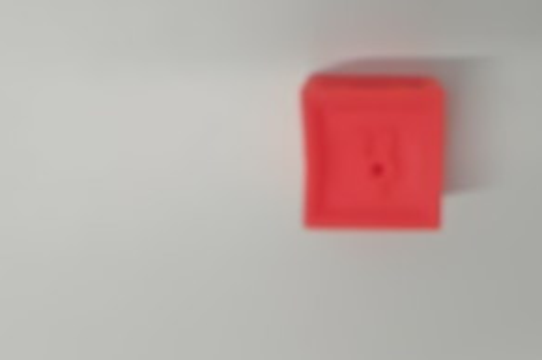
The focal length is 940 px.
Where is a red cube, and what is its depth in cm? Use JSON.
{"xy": [370, 125], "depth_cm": 35.3}
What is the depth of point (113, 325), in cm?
43.2
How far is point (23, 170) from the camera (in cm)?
41.1
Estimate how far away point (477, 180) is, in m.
0.411
